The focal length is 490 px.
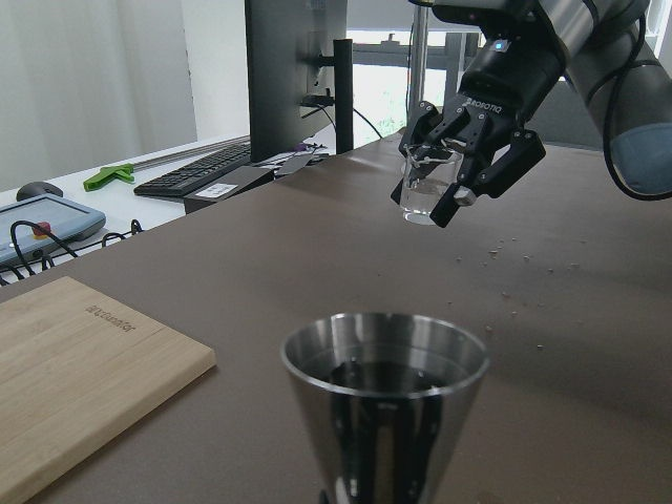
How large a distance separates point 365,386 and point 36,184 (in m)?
1.176

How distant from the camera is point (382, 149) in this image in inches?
44.34

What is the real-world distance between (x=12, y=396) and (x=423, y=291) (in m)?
0.399

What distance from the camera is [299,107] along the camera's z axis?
3.389 ft

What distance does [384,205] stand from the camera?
804mm

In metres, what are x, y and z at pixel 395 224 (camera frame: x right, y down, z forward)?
(0.088, -0.046, 0.731)

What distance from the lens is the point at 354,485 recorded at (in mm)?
169

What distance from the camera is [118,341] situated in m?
0.440

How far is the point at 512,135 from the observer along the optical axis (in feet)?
1.309

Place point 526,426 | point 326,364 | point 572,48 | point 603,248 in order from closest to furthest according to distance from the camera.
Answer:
point 326,364 < point 526,426 < point 572,48 < point 603,248

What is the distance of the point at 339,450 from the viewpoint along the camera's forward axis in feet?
0.527

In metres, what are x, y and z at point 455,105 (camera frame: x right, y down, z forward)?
(0.107, -0.134, 0.440)

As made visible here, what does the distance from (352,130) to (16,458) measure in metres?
0.930

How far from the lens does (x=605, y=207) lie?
79.7 centimetres

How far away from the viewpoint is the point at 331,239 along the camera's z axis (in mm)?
680

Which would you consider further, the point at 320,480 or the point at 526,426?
the point at 526,426

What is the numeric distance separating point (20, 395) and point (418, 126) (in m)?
0.398

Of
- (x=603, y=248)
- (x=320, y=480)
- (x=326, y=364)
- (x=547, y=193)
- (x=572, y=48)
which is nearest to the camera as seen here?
(x=326, y=364)

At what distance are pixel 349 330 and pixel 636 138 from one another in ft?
1.326

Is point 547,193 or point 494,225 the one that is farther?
point 547,193

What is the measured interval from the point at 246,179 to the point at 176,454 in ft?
2.518

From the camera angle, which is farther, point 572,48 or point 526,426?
point 572,48

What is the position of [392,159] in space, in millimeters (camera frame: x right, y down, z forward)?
(120, -206, 1053)
